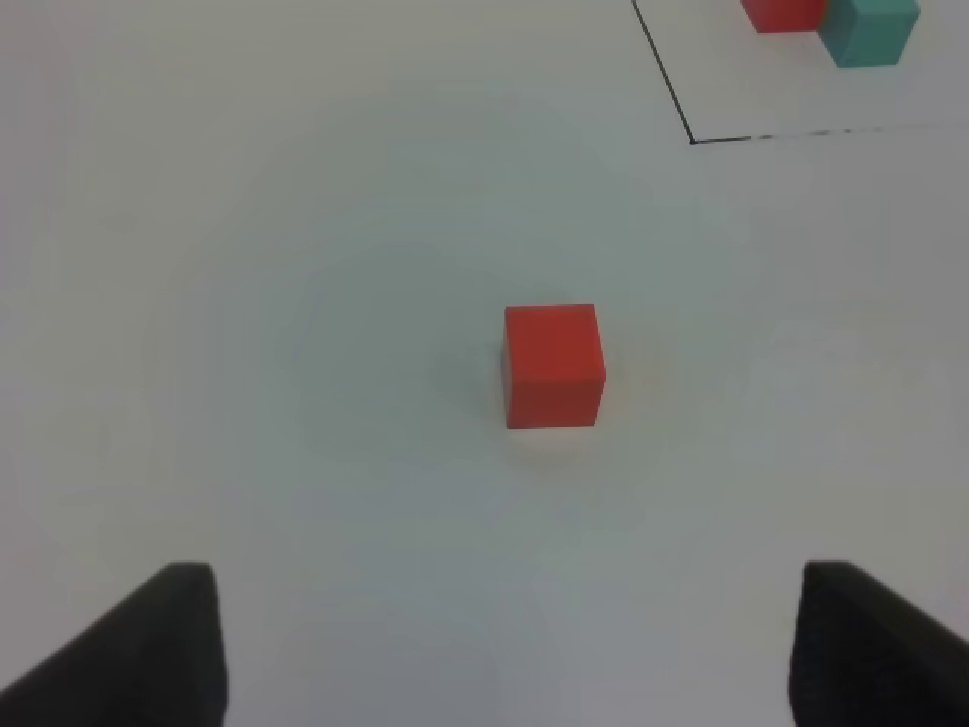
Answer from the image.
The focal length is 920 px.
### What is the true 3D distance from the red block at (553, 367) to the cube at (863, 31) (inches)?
The distance of the red block at (553, 367) from the cube at (863, 31) is about 12.9 in.

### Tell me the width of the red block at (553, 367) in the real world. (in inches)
Width-wise, the red block at (553, 367) comes in at 1.7 in.

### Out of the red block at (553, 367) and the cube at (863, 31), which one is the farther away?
Of the red block at (553, 367) and the cube at (863, 31), the one with the larger depth is the cube.

